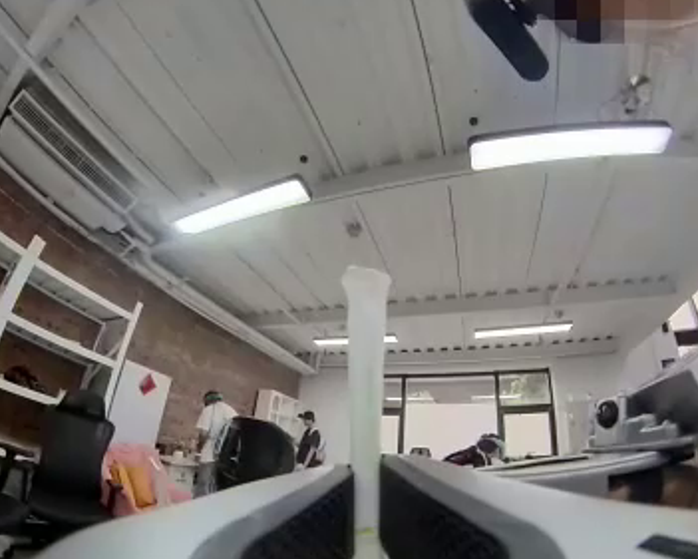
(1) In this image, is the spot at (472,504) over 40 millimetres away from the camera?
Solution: yes
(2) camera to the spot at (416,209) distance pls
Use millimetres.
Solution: 2321 millimetres
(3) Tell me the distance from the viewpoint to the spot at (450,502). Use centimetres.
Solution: 6.5 centimetres
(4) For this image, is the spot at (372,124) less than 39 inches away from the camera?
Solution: no
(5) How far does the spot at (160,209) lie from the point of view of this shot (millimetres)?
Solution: 2417 millimetres
